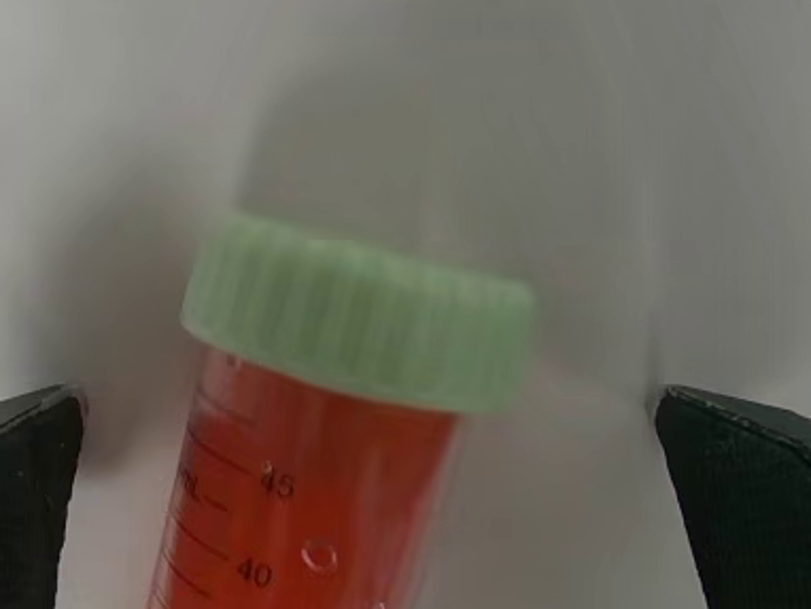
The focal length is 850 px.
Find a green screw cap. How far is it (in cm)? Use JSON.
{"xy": [368, 321], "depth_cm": 7.9}
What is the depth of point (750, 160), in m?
0.101
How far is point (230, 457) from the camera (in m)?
0.087
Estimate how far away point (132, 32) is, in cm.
9.3
